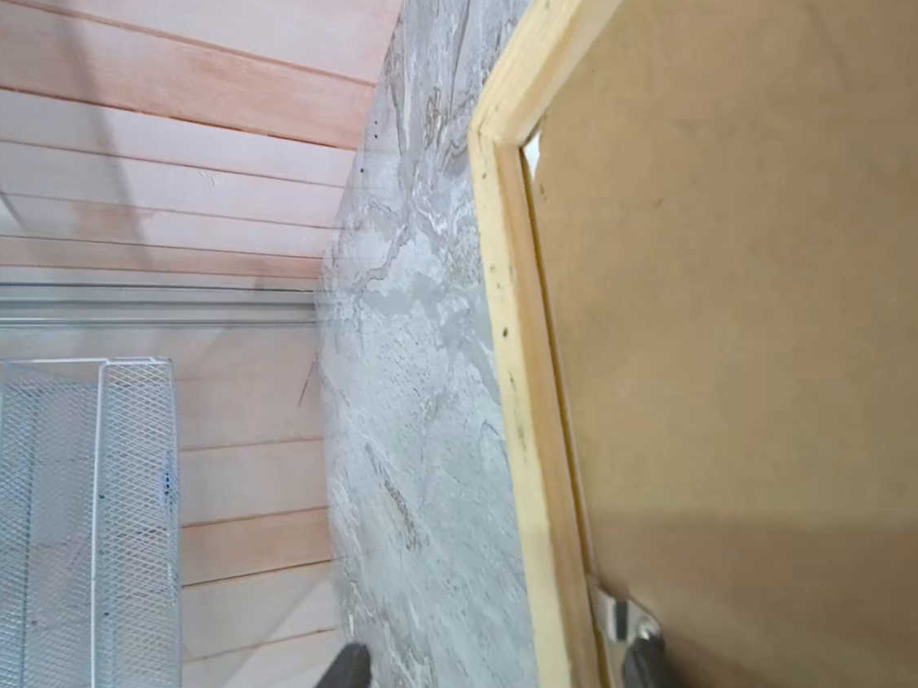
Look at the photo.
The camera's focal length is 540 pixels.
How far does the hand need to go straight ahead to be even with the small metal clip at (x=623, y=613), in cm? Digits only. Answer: 0.8
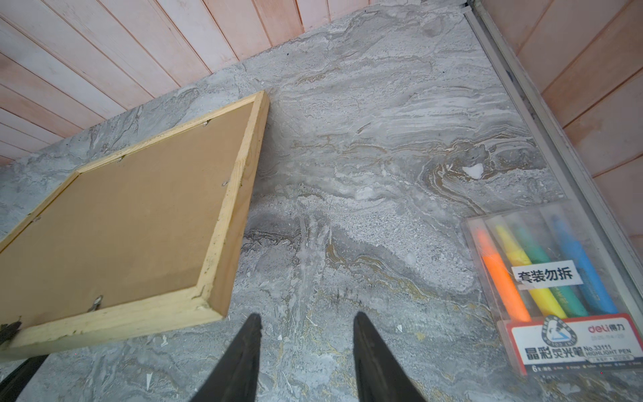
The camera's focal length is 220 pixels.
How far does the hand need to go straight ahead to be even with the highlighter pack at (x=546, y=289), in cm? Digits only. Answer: 8.8
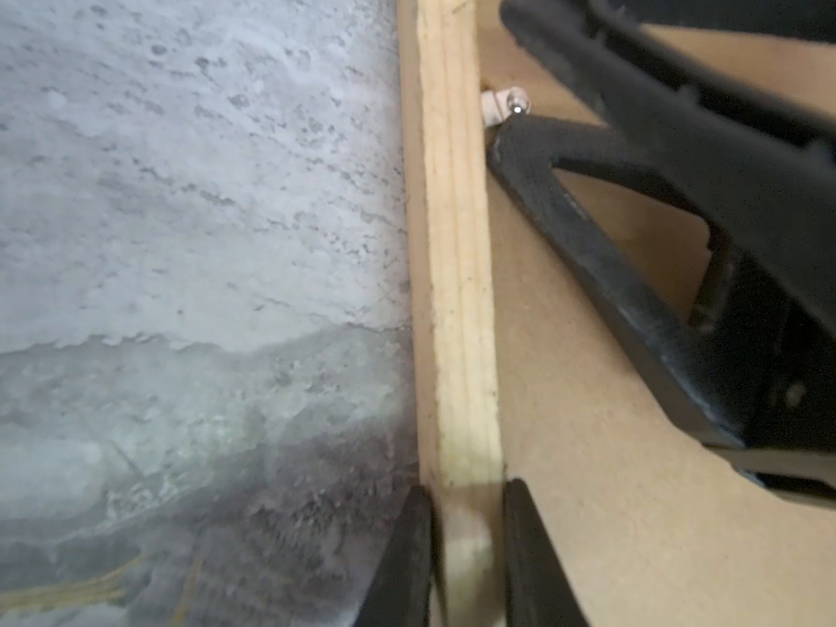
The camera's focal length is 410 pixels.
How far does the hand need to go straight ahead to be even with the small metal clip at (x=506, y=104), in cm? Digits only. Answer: 5.3
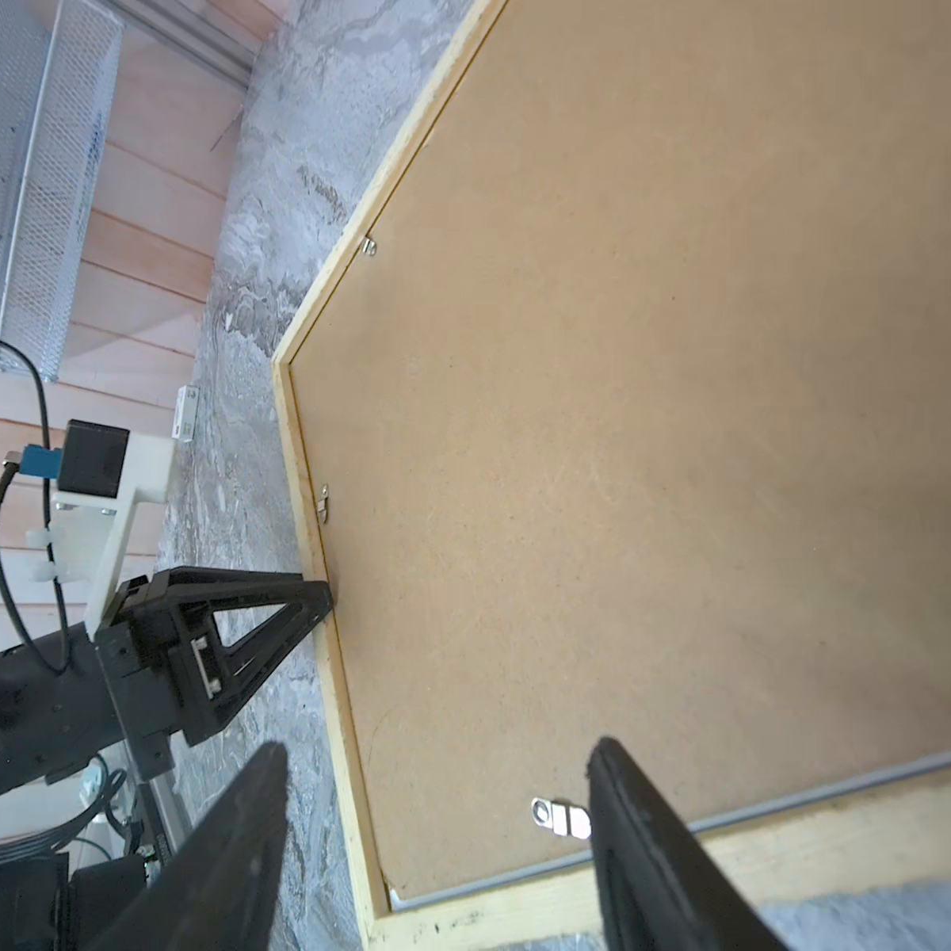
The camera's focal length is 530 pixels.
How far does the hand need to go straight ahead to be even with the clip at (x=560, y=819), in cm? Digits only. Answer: 4.6
